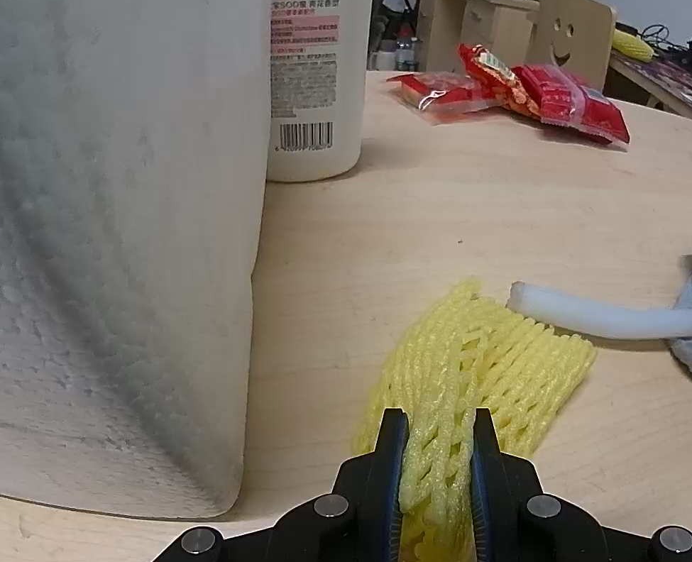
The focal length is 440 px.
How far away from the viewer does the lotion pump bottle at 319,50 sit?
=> around 19.2 cm
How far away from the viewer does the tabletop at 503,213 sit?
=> around 22.7 cm
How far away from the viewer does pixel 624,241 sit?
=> around 21.4 cm
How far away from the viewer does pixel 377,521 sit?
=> around 7.4 cm
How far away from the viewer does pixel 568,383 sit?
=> around 13.7 cm
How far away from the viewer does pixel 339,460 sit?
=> around 13.1 cm
